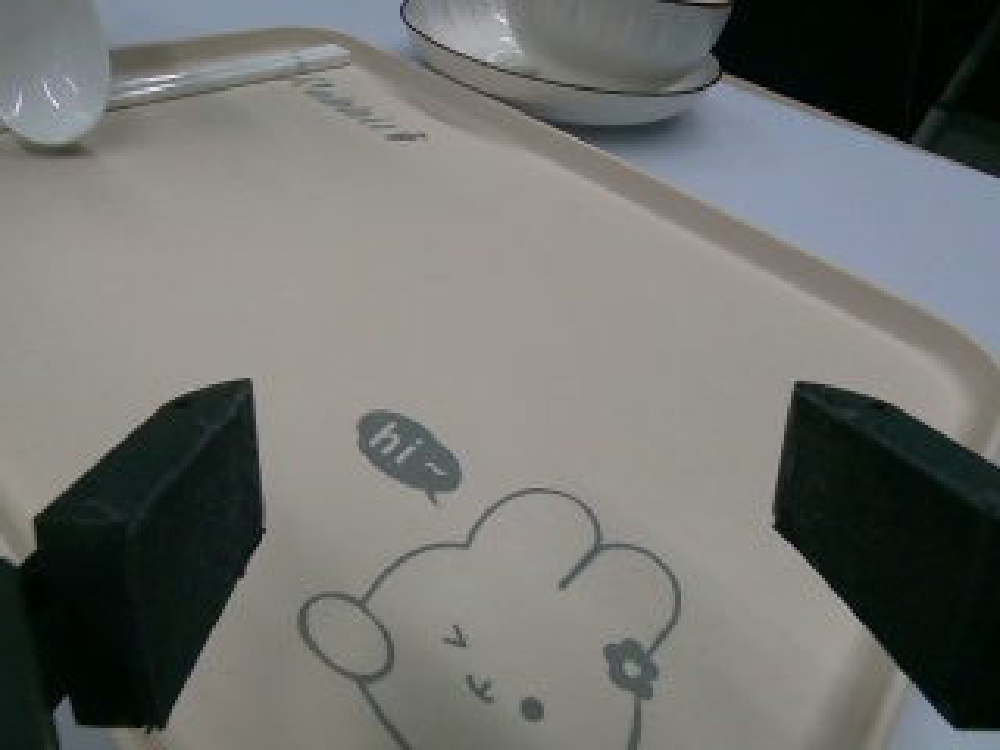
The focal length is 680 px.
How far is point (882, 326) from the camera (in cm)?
24.7
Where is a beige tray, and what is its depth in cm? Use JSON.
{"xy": [335, 235], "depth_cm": 24.8}
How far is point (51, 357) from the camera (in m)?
0.19
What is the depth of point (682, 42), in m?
0.32
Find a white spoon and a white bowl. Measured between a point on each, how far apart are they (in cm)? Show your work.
White spoon: pixel (45, 73), depth ≈ 27.0 cm
White bowl: pixel (601, 42), depth ≈ 31.7 cm
Offset in the image plane ≈ 23.5 cm
Depth offset = 31.7 - 27.0 = 4.7 cm
Straight-line distance = sqrt(offset in the image plane^2 + depth offset^2) = sqrt(23.5^2 + 4.7^2) = 24.0 cm
